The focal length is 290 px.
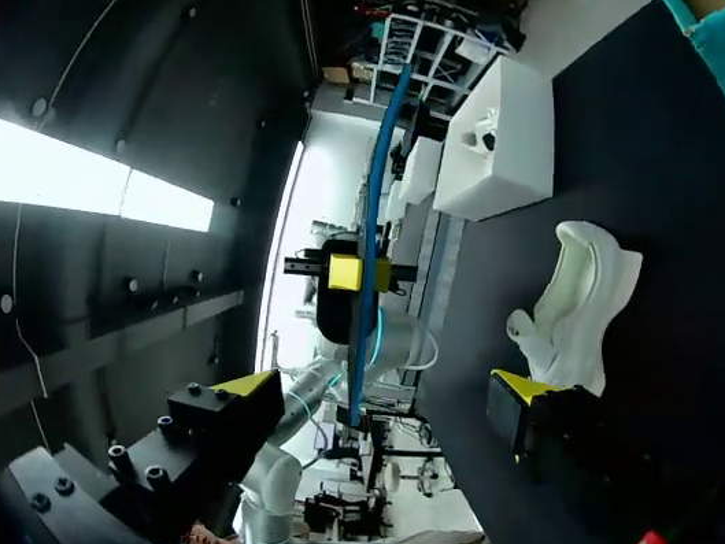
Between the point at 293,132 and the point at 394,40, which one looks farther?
the point at 293,132

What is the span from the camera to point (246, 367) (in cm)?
498.8

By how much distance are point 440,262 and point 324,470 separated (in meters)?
5.133

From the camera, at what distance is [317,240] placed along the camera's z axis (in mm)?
1744

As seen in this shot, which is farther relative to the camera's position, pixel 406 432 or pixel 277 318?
pixel 277 318

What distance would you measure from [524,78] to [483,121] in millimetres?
201

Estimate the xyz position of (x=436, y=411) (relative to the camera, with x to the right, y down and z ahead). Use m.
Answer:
(0.228, 0.447, 0.818)

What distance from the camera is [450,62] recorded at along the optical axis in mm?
3246

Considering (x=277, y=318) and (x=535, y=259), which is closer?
(x=535, y=259)

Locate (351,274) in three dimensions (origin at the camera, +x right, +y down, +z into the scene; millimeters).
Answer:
(-8, 2, 203)

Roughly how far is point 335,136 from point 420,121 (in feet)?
6.431

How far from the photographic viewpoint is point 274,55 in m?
3.474

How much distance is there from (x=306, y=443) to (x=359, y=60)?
20.940ft

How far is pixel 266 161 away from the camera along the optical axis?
4721mm

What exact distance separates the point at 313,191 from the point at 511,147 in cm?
461.4

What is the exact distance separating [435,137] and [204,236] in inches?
140.83

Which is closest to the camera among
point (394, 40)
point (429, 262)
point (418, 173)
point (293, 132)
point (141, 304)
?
point (429, 262)

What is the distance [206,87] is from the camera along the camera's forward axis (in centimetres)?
259.5

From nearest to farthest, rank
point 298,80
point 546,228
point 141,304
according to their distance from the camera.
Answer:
1. point 546,228
2. point 141,304
3. point 298,80

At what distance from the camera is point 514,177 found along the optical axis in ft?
1.436

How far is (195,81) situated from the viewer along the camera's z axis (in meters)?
2.353

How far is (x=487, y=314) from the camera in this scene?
64.2 cm

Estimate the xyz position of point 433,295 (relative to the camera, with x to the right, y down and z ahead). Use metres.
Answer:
(0.298, 0.098, 1.178)
